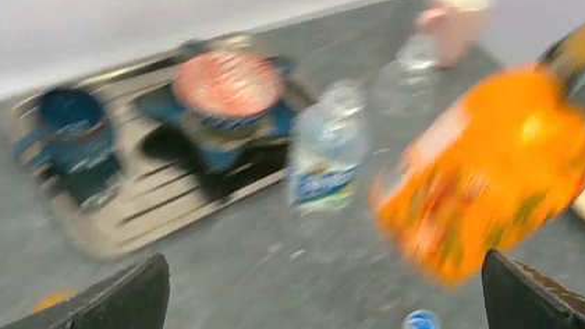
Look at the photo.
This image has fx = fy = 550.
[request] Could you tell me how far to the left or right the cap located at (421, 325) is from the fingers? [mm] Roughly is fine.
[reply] Around 91 mm to the right.
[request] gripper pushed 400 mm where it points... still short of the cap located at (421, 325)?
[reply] no
